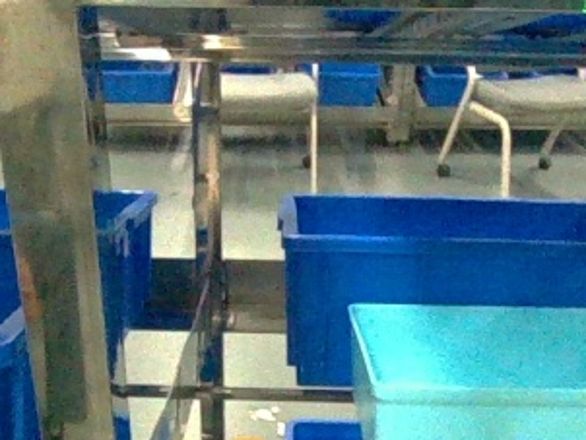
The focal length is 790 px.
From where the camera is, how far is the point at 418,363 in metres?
0.829

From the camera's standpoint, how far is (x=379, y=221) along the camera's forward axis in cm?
114.5

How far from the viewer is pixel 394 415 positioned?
1.994ft

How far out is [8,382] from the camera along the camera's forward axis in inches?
18.90

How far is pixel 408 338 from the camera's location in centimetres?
82.8

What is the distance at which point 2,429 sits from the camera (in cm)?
47.9

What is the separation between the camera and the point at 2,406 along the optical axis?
0.476 metres

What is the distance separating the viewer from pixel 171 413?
0.725 m
